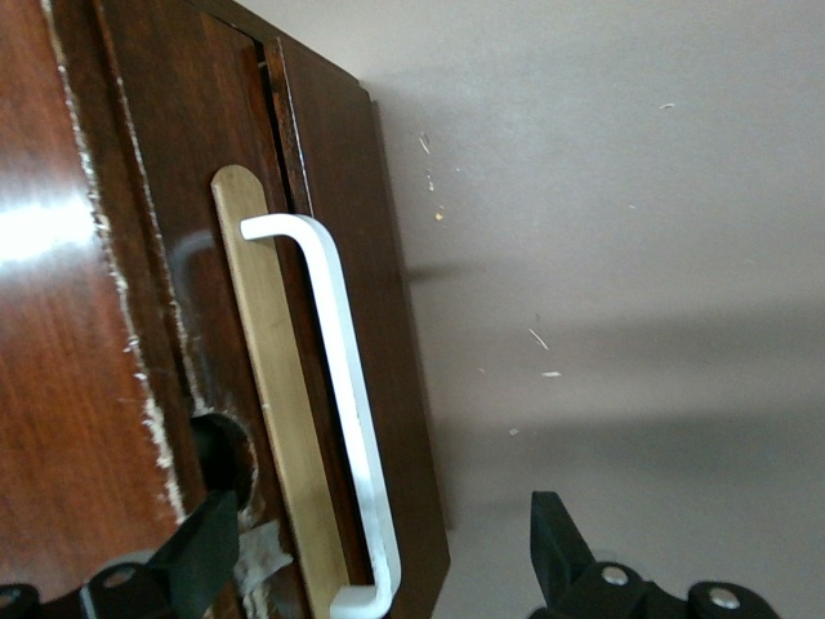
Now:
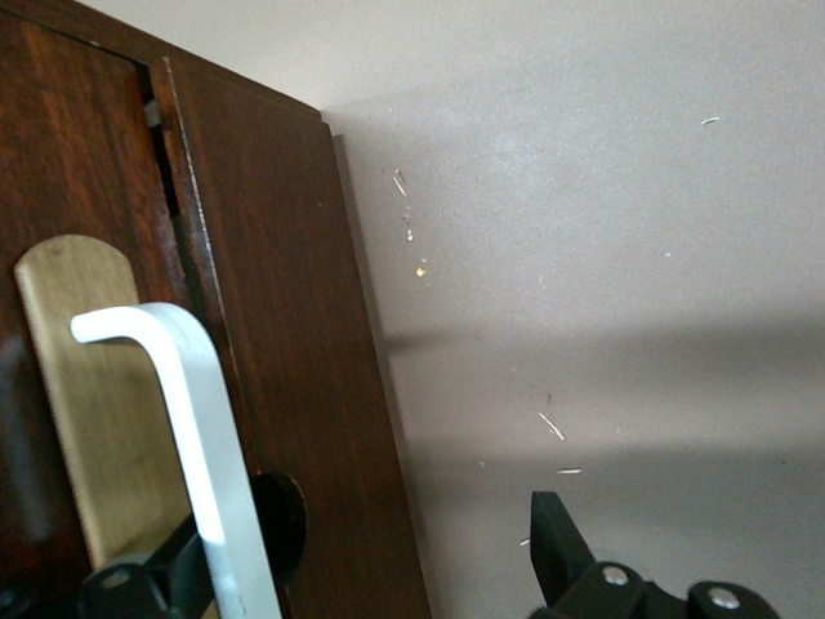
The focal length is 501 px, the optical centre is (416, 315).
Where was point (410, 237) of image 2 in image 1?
[431, 188]
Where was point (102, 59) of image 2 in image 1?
[239, 39]
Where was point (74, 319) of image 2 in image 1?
[242, 222]
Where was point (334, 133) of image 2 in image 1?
[372, 99]
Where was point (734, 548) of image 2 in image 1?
[668, 428]
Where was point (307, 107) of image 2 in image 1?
[351, 77]
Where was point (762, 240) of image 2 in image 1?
[700, 197]
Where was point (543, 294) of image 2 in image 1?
[536, 236]
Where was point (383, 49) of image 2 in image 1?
[415, 32]
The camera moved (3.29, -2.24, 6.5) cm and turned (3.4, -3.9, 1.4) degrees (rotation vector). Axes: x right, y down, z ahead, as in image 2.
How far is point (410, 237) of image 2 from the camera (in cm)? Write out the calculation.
Match in image 1: (431, 188)
Lens distortion: small
With the camera's turn undone = (431, 188) rotated by (-3.4, 3.9, -1.4) degrees = (462, 218)
Parallax in x = 462 − 410 = 52 px
Pixels from centre = 462 − 416 = 46 px
Depth = (focal length × move right − pixels from centre × move ahead) ÷ parallax = (501 × 3.29 − 46 × 6.5) ÷ 52 = (1648.29 − 299) ÷ 52 = 1349.29 ÷ 52 = 25.9 cm
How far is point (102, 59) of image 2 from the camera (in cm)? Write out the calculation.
Match in image 1: (239, 39)
Lens distortion: small
With the camera's turn undone = (239, 39) rotated by (-3.4, 3.9, -1.4) degrees = (275, 86)
Parallax in x = 275 − 102 = 173 px
Pixels from centre = 275 − 416 = -141 px
Depth = (focal length × move right − pixels from centre × move ahead) ÷ parallax = (501 × 3.29 − (-141) × 6.5) ÷ 173 = (1648.29 − (-916.5)) ÷ 173 = 2564.79 ÷ 173 = 14.8 cm
